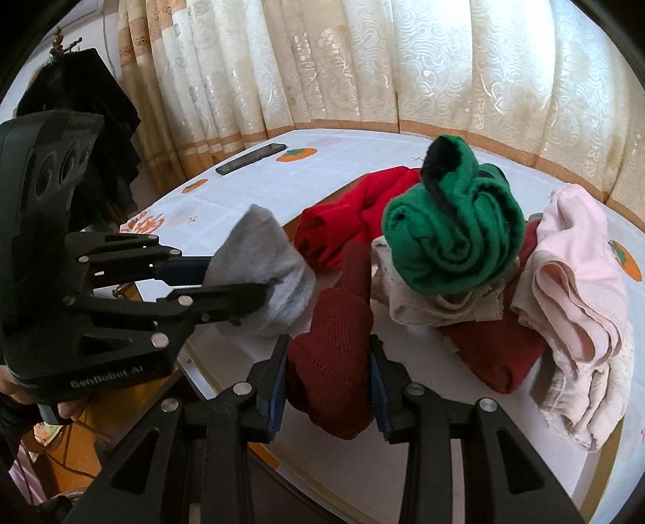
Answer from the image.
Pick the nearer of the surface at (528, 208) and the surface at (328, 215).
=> The surface at (328, 215)
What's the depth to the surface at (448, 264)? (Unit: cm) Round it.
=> 9cm
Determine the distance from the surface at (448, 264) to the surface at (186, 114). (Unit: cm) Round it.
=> 126cm
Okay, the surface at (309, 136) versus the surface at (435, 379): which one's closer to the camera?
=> The surface at (435, 379)
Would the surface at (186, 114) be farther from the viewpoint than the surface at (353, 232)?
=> Yes
